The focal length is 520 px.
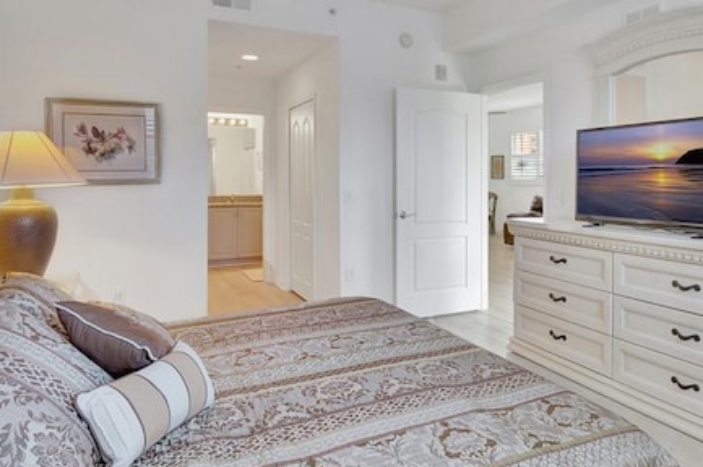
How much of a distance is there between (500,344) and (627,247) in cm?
148

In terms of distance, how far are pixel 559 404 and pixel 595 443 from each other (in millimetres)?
196

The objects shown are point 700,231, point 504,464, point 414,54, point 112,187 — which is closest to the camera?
point 504,464

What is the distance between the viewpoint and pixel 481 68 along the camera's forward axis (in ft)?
15.3

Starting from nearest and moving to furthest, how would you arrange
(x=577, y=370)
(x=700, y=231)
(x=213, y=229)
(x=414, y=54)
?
(x=700, y=231), (x=577, y=370), (x=414, y=54), (x=213, y=229)

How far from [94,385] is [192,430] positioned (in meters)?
0.25

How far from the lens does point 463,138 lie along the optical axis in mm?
4640

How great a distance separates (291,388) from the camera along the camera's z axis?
1595 mm

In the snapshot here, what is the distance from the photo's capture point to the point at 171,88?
3.85 metres

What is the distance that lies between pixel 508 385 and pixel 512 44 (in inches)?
138

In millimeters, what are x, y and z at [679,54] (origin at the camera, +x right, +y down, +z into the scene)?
(1994, -1088, 2848)

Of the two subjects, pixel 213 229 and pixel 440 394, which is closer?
pixel 440 394

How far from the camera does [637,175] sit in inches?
112

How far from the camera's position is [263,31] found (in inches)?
164

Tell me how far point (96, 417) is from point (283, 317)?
118 centimetres

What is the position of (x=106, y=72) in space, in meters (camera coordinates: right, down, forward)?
(-1.65, -1.11, 3.69)

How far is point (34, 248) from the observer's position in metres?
2.86

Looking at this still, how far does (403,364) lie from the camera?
174 cm

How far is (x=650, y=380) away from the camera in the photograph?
2619 millimetres

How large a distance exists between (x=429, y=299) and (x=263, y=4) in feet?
9.26

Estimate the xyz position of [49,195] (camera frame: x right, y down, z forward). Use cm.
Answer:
(-196, -27, 367)

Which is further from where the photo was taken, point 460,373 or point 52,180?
point 52,180

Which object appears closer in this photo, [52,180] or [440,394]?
[440,394]
